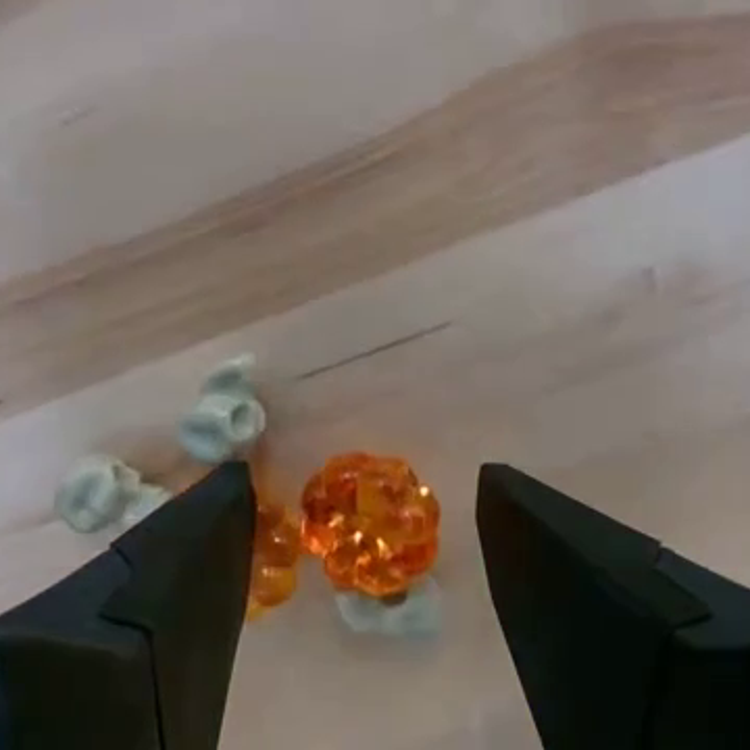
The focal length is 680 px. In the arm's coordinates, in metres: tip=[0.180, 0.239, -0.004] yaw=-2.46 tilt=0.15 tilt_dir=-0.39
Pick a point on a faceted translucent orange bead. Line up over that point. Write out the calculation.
Faceted translucent orange bead: at (369, 519)
Going straight down, the gripper lands at: (374, 498)
Error right in the picture ≈ 0.000 m
Error up in the picture ≈ -0.002 m
Picture right, in the arm's axes = (cos(yaw), sin(yaw)) = (cos(-2.46), sin(-2.46)) = (-0.777, -0.630)
Picture up, in the arm's axes = (-sin(yaw), cos(yaw)) = (0.630, -0.777)
Move = error right × picture right + error up × picture up = 0.000 × (-0.777, -0.630) + (-0.002) × (0.630, -0.777) = (-0.001, 0.002) m
New position = tip + move = (0.180, 0.239) + (-0.001, 0.002) = (0.179, 0.241) m
Length of the move = √((-0.001)² + 0.002²) = 0.002 m
Lined up before moving (within 0.02 m)? 0.002 < 0.02, so yes
